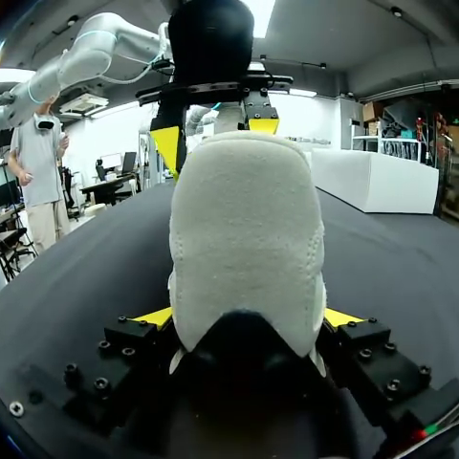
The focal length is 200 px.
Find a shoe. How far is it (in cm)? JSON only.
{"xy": [249, 220], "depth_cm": 6.8}
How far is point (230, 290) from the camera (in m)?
0.07
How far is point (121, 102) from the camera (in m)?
3.34
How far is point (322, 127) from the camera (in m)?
4.09
